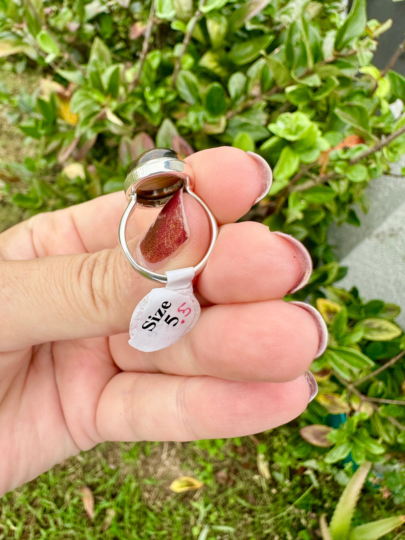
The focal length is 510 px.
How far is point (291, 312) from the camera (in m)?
0.096
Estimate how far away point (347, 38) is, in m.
0.126
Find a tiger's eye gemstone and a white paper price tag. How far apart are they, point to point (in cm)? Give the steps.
Tiger's eye gemstone: pixel (156, 183), depth: about 9.9 cm
White paper price tag: pixel (166, 312), depth: about 9.4 cm
Offset across the image: about 2.5 cm
Depth offset = 9.9 - 9.4 = 0.5 cm
Total distance = sqrt(offset across the image^2 + depth offset^2) = sqrt(2.5^2 + 0.5^2) = 2.5 cm
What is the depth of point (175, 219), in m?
0.092
